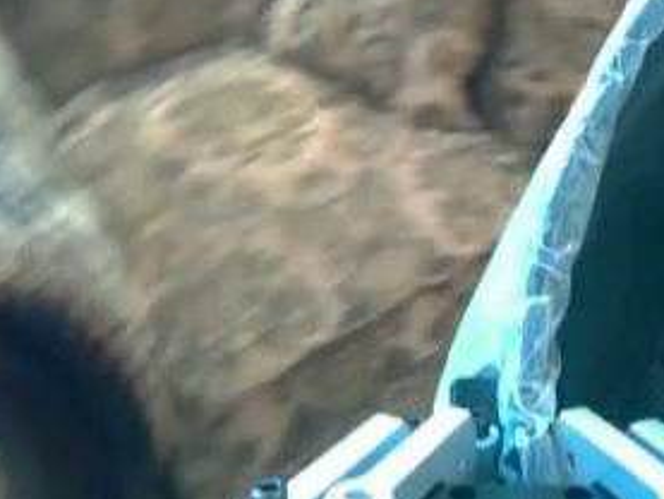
The distance between the lens and the spot at pixel <389, 327> is 91.1 cm.
Of the pair the spot at pixel <159, 82> and the spot at pixel <516, 61>, the one farther out is the spot at pixel <159, 82>.
distance from the spot at pixel <224, 478> to the spot at pixel <159, 82> is roughly 58.3 cm
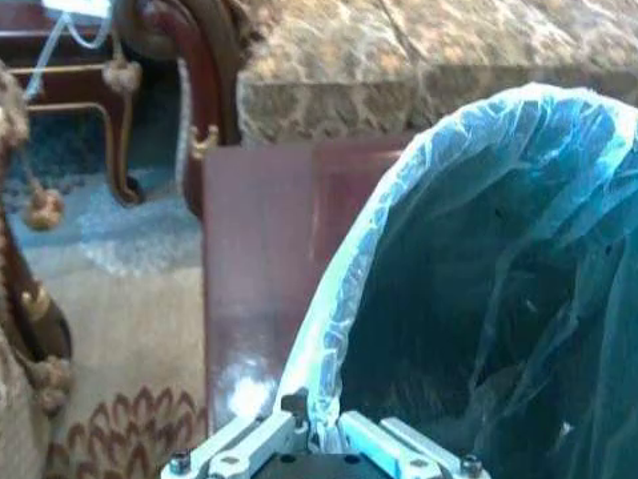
The distance between the lens and the spot at pixel <514, 69> is 132.4 cm.
Of the pair the spot at pixel <217, 296> and the spot at pixel <252, 176>, the one farther out is the spot at pixel <252, 176>.
distance from the spot at pixel <378, 28> to the spot at pixel <245, 131> is roughly 48.5 cm
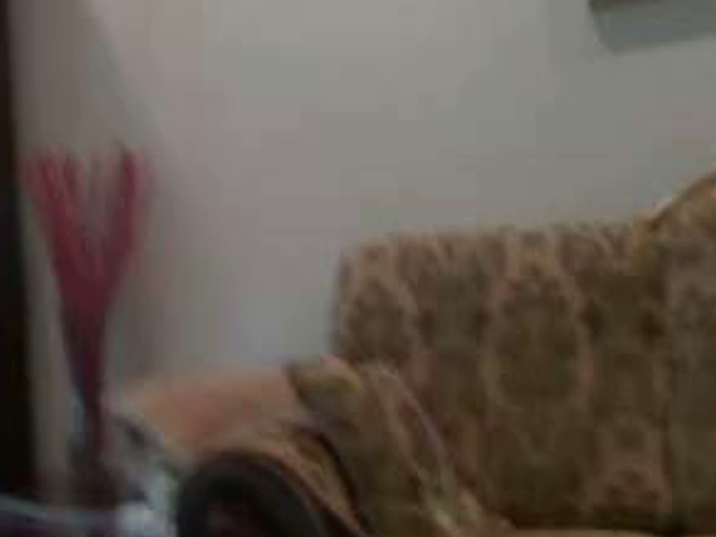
The distance between the lens and the spot at pixel <260, 186> is 231.0 cm.
Of the pair the spot at pixel <680, 201> and the spot at pixel <79, 91>, the one farther out is the spot at pixel <79, 91>.
distance from the spot at pixel <79, 91> to the spot at pixel <568, 93> is roughly 146.6 cm
